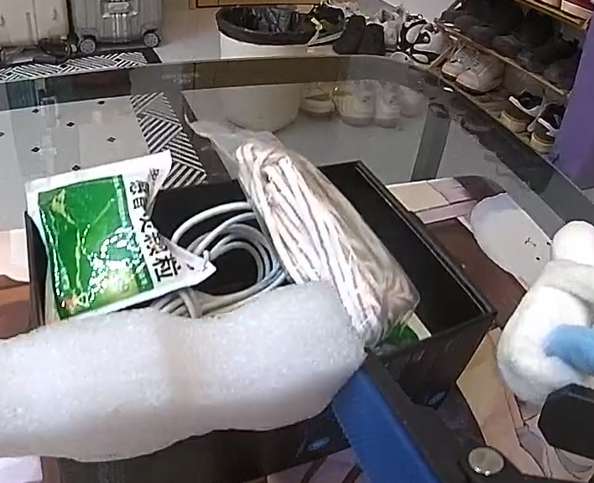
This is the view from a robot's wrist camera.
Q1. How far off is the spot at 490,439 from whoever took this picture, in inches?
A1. 9.4 in.

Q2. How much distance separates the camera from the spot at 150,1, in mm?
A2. 1665 mm.

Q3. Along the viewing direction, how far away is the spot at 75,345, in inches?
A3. 3.7 in.

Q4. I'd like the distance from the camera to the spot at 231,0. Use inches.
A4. 90.4 in.

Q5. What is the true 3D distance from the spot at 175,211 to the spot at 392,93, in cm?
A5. 41.7 cm.

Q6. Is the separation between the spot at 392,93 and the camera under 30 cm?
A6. No.

